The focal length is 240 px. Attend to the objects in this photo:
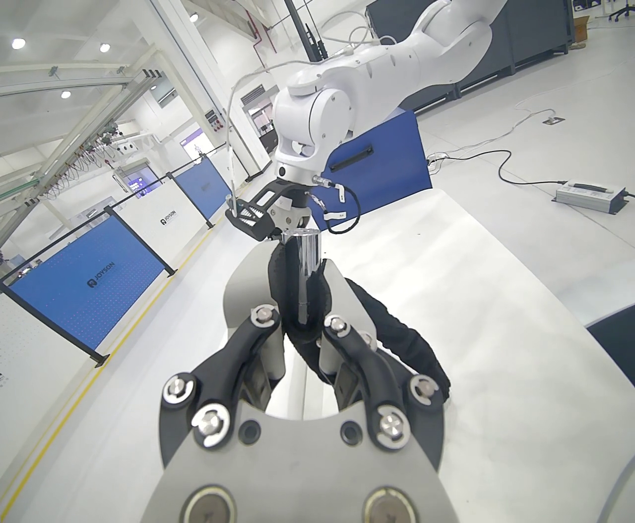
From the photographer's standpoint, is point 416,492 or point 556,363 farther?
point 556,363

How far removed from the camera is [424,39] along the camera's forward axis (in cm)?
32.1

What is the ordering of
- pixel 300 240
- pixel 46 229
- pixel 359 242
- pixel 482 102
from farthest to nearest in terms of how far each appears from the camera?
pixel 46 229, pixel 482 102, pixel 359 242, pixel 300 240

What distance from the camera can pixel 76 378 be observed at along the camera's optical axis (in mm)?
2216

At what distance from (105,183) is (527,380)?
738.6 cm

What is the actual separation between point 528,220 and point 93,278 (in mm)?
3820

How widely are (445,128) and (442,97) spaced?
1163mm

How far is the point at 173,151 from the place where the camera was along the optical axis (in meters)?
5.68

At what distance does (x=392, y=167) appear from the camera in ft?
2.38

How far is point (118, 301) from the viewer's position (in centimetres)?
273.4

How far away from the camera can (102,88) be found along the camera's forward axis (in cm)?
478.4

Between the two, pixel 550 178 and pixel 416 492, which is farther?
pixel 550 178

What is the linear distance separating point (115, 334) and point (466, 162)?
3.91 m

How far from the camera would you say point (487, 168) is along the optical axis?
169.5 centimetres

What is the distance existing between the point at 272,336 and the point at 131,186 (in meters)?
6.87

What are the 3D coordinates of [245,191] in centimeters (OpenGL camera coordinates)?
(-139.0, 177.2, -566.6)

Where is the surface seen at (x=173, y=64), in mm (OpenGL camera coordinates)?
(-2648, 4116, -4550)

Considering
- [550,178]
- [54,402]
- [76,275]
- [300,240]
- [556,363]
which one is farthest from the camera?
[76,275]

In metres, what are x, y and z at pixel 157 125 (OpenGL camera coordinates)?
(-3.615, 3.471, -5.629)

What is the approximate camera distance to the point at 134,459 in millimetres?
1210

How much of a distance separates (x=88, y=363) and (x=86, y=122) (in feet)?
18.39

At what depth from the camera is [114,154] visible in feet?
17.53

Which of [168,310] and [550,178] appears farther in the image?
[168,310]
